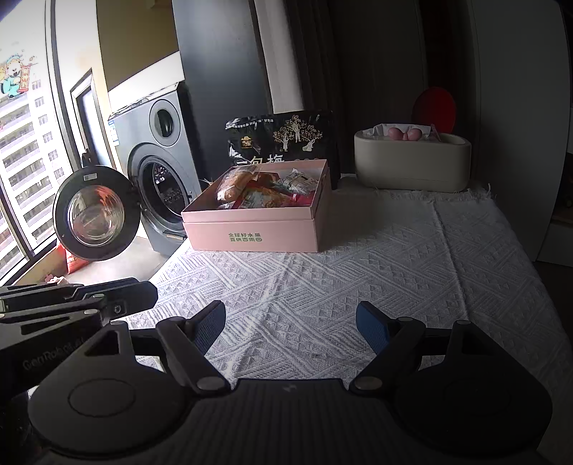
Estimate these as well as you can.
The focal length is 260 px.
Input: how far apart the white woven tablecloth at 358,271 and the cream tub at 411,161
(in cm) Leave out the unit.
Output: 26.5
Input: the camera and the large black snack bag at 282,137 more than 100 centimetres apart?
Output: no
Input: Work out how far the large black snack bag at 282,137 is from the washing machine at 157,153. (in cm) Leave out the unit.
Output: 69.8
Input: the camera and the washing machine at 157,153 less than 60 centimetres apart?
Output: no
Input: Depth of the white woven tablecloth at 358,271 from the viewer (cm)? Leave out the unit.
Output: 31.3
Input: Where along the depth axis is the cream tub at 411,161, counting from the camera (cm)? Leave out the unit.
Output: 44.0
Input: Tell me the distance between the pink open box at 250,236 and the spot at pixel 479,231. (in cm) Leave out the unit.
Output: 34.6
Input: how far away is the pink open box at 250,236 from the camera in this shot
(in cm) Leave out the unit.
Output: 36.3
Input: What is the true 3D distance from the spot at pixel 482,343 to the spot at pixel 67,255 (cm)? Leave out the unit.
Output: 210.7
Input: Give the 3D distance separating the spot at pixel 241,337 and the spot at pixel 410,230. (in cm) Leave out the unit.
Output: 27.7
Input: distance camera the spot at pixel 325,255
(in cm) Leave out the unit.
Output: 34.9
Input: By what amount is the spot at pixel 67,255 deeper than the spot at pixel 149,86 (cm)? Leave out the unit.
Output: 57.4
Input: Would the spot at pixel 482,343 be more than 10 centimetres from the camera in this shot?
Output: no
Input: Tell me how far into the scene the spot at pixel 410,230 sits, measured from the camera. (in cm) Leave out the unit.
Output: 36.8
